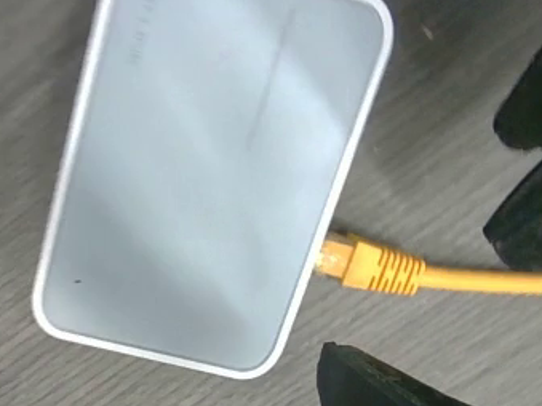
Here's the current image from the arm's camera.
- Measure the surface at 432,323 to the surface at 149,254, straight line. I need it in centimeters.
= 9.5
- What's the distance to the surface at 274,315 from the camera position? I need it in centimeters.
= 18.6
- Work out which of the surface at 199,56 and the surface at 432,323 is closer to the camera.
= surface at 199,56
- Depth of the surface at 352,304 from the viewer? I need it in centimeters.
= 21.5
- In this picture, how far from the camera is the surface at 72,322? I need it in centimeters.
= 17.5
